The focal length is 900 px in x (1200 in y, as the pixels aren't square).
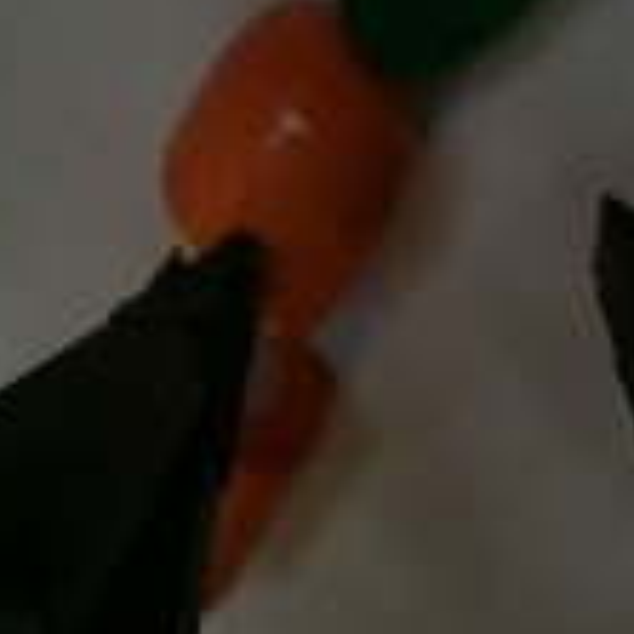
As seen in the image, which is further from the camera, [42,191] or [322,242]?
[42,191]

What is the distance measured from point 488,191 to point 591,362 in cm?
3.2

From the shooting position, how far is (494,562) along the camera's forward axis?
19.5 cm

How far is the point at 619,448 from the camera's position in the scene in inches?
6.92

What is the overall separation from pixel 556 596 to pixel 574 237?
0.198ft

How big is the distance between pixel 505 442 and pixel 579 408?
0.055 feet

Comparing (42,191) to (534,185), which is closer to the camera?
(534,185)

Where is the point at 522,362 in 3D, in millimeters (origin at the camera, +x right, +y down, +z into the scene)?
(41, 7, 178)

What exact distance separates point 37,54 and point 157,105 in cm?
3.1

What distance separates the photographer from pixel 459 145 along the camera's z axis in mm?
169

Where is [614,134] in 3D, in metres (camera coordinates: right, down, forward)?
(0.054, -0.025, 0.157)

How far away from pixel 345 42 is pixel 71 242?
0.090 m

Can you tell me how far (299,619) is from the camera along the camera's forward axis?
0.221 metres

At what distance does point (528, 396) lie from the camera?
0.591ft

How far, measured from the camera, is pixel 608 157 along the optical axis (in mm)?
159

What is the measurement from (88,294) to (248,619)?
0.070 metres

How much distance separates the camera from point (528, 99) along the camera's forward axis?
0.530 feet

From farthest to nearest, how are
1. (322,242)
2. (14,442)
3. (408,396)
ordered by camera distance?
(408,396) → (322,242) → (14,442)

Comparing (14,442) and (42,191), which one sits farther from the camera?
(42,191)

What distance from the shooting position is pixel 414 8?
0.150 metres

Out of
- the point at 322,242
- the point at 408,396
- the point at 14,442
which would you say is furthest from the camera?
the point at 408,396

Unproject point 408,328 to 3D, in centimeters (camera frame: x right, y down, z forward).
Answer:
(1.9, 0.1, 18.6)

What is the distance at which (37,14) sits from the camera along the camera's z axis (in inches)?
7.83
